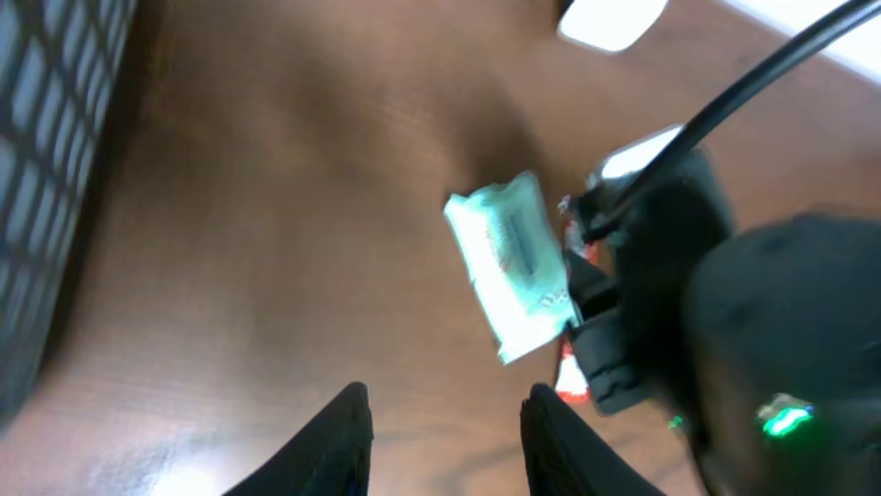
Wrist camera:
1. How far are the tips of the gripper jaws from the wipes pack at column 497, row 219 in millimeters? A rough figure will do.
271
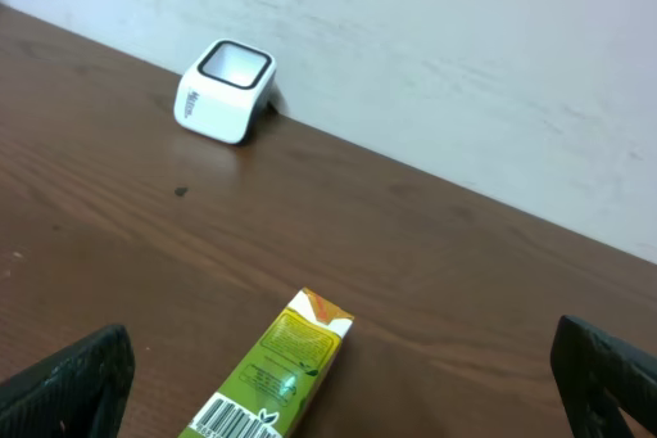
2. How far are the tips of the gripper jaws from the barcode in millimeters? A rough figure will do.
117
